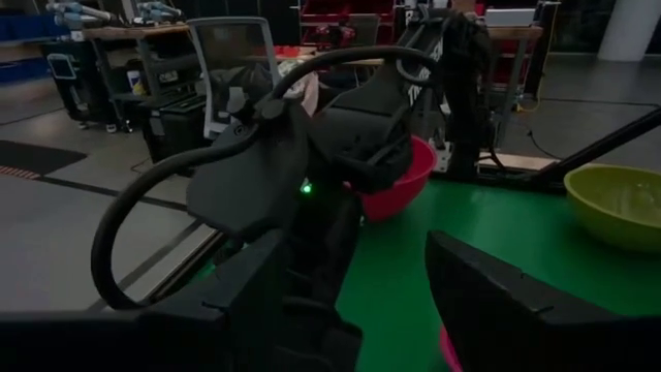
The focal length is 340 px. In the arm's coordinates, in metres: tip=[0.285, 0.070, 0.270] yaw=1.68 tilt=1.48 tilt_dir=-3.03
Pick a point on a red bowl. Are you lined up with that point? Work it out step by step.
Red bowl: at (384, 203)
Where the gripper would land if lowered straight down: below the image
Offset right in the image ≈ 0.063 m
Offset up in the image ≈ 0.358 m
Image right, in the arm's axes = (cos(yaw), sin(yaw)) = (cos(1.68), sin(1.68)) = (-0.109, 0.994)
Image up, in the arm's axes = (-sin(yaw), cos(yaw)) = (-0.994, -0.109)
Move = offset right × image right + offset up × image up = 0.063 × (-0.109, 0.994) + 0.358 × (-0.994, -0.109) = (-0.363, 0.024) m
Goal = tip + move = (0.285, 0.070) + (-0.363, 0.024) = (-0.078, 0.094) m
Distance to move = √((-0.363)² + 0.024²) = 0.364 m
Lined up (within 0.02 m)? 0.364 ≥ 0.02, so no
